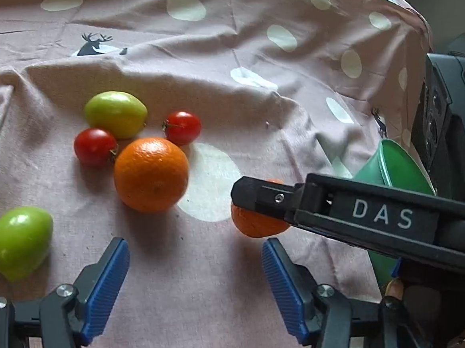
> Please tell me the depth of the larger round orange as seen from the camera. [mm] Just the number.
130
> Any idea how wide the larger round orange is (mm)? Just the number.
43
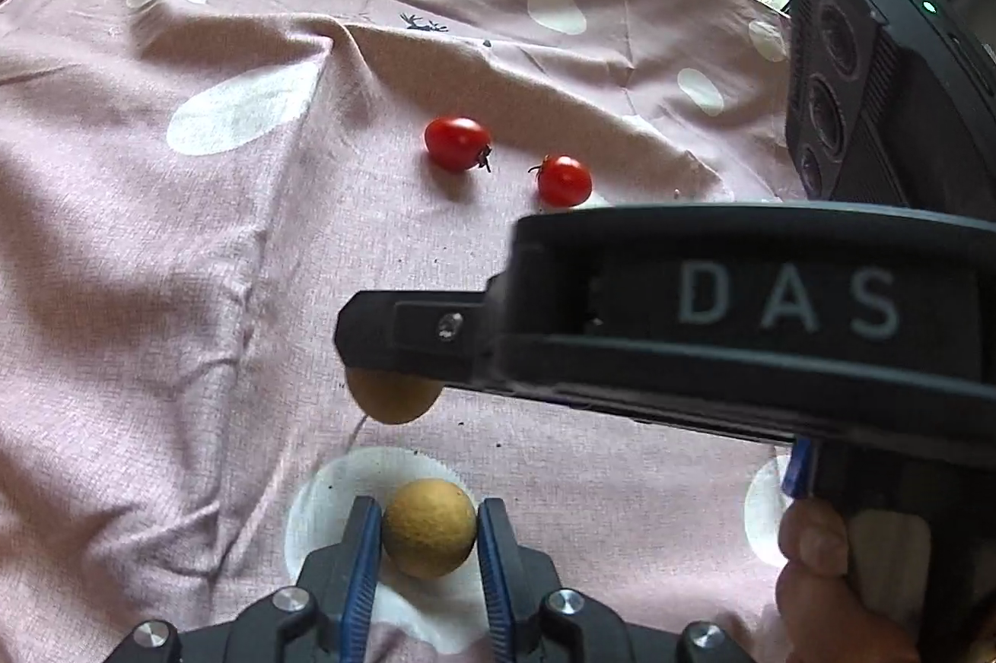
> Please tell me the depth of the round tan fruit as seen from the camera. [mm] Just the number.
108
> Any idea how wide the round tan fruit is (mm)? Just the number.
23
